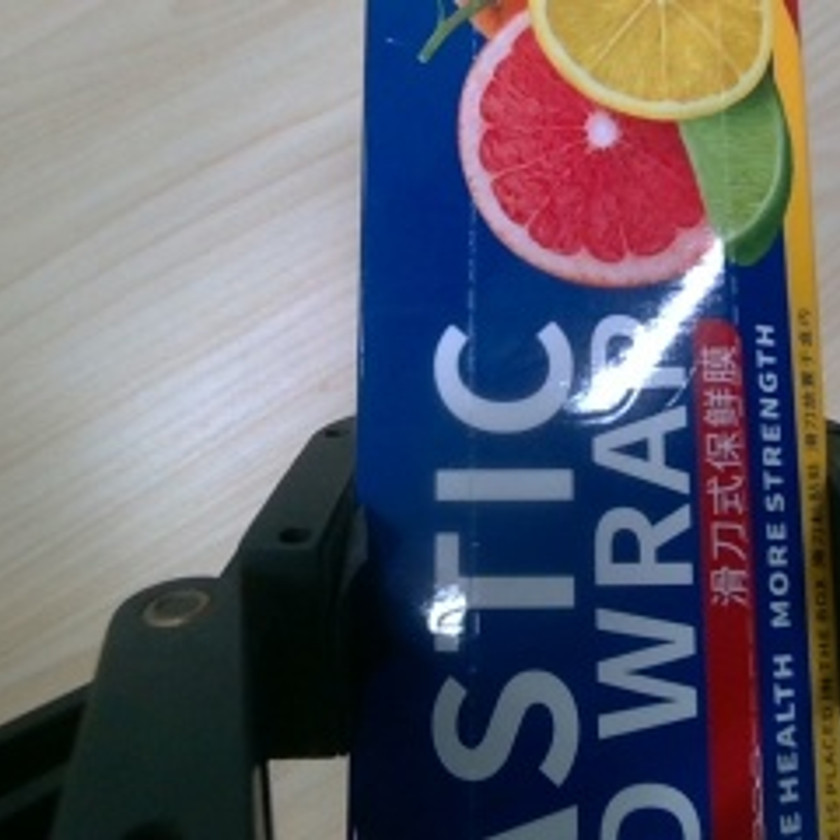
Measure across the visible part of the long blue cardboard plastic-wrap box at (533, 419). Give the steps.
Physical span ≈ 5.2 cm
Endpoints: (358, 419), (824, 419)
Apparent span = 824 − 358 = 466 px
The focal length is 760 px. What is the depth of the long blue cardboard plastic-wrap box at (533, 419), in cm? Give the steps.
Depth = focal length × physical span / apparent span = 760 × 5.2 / 466 = 8.5 cm
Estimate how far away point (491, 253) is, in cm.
8.6
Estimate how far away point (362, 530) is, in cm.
8.1
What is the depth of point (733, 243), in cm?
8.7
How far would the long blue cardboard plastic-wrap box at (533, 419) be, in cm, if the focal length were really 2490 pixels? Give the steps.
Depth = focal length × physical span / apparent span = 2490 × 5.2 / 466 = 27.8 cm
